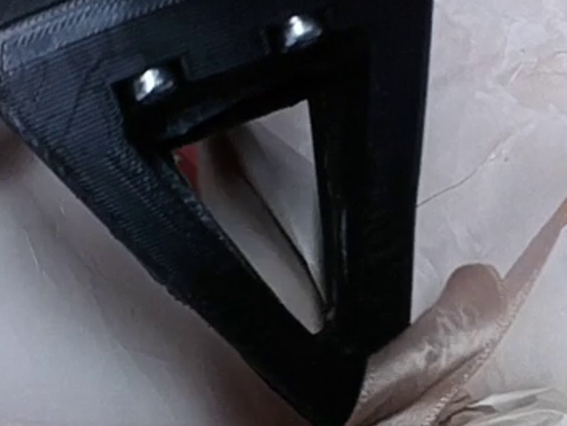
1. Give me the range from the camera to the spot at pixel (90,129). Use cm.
6.9 cm
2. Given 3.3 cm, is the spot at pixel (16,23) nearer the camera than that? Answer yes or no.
no
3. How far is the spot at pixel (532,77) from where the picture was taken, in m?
0.177 m
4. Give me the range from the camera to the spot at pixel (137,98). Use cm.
7.0 cm
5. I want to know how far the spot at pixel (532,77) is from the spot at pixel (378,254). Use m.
0.126 m
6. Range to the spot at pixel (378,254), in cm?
8.5 cm
